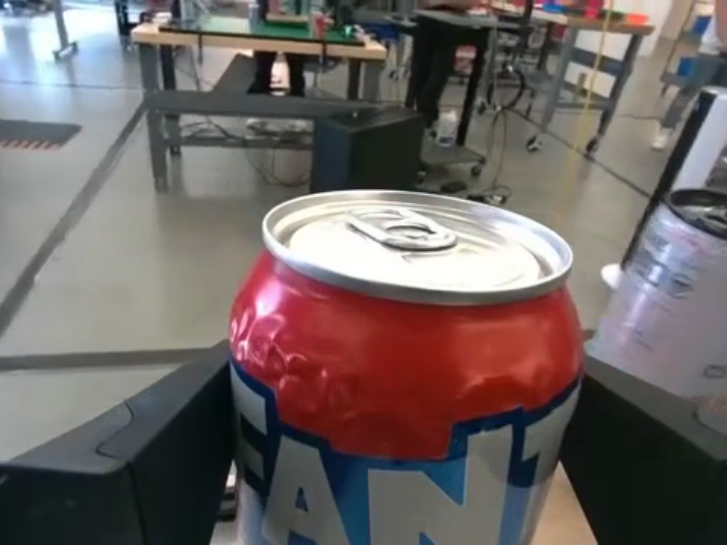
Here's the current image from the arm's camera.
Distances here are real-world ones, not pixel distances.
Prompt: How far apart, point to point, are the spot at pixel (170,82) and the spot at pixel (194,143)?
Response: approximately 0.342 m

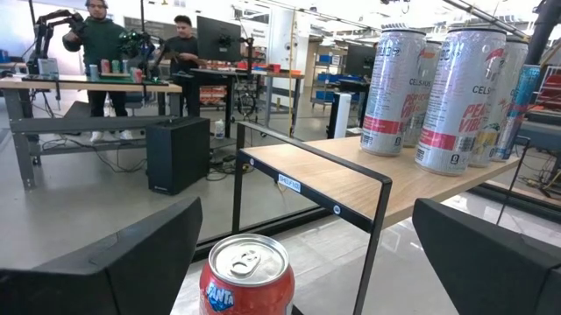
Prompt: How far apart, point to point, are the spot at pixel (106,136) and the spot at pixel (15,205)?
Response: approximately 0.982 m

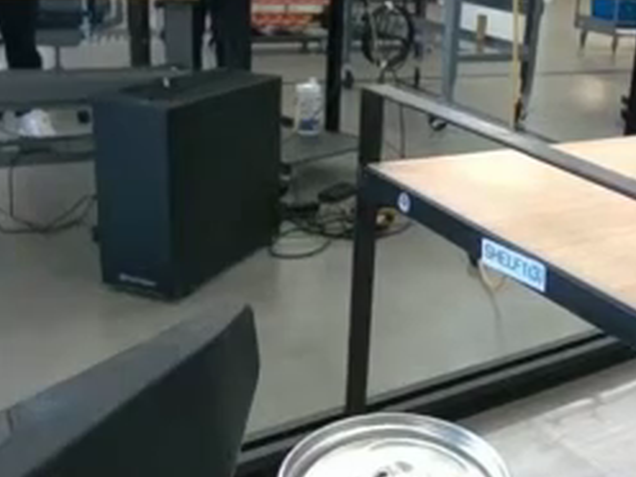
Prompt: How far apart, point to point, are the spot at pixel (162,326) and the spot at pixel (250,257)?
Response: approximately 0.589 m

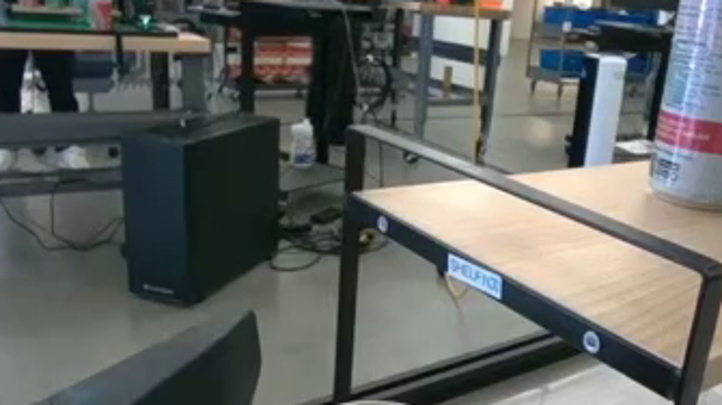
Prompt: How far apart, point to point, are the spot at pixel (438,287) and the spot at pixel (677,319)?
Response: approximately 2.447 m

